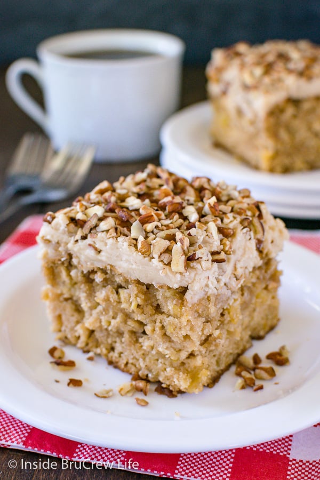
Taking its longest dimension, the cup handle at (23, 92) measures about 5cm.
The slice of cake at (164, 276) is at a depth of 33cm.
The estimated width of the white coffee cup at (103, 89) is 8cm.
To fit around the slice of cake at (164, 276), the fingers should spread 8cm.
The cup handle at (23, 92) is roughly 2cm across.
